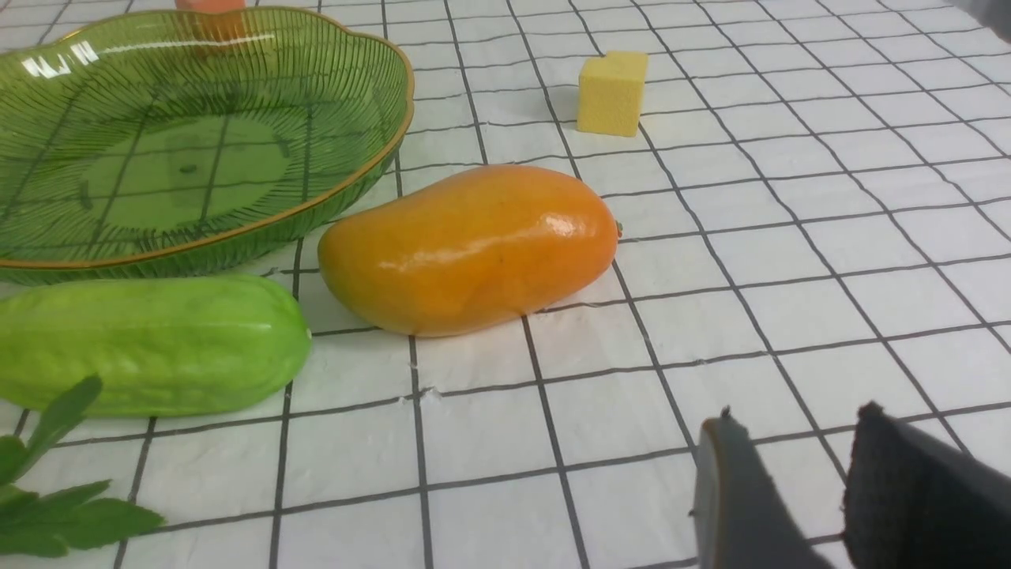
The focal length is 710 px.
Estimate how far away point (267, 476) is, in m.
0.247
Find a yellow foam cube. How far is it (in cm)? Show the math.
Location: (612, 76)
Edges: (606, 133), (615, 51)
Apparent size = sqrt((615 - 606)^2 + (133 - 51)^2) = 82 px
Actual size ≈ 4.6 cm
Distance from the camera = focal length * actual size / apparent size = 710 * 4.6 / 82 = 39.8 cm
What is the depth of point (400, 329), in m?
0.285
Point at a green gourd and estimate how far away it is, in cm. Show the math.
Location: (194, 344)
Edges: (152, 279), (157, 415)
Apparent size = sqrt((157 - 152)^2 + (415 - 279)^2) = 136 px
Actual size ≈ 4.8 cm
Distance from the camera = focal length * actual size / apparent size = 710 * 4.8 / 136 = 25.1 cm
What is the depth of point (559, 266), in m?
0.283
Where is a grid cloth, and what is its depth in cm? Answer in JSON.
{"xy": [798, 299], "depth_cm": 31.5}
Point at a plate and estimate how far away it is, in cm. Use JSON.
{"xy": [205, 127], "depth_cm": 42.6}
